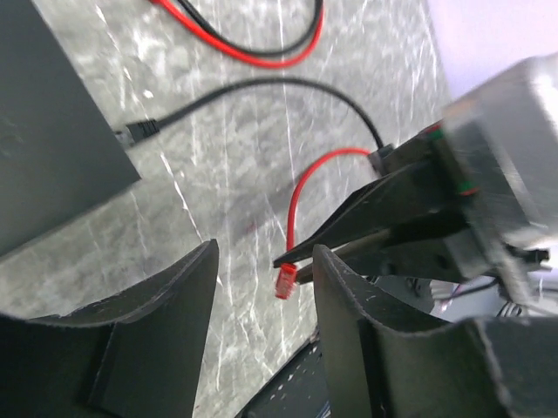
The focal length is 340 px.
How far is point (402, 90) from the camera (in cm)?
50.8
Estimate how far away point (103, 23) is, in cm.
22.5
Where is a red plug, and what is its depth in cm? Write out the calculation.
Location: (288, 273)
Endpoints: (281, 299), (290, 264)
Apparent span = √((290 − 281)² + (299 − 264)²) = 36 px
Actual span ≈ 2.0 cm
Distance from the camera = focal length × actual span ÷ apparent span = 340 × 2.0 ÷ 36 = 18.9 cm
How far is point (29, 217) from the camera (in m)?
0.170
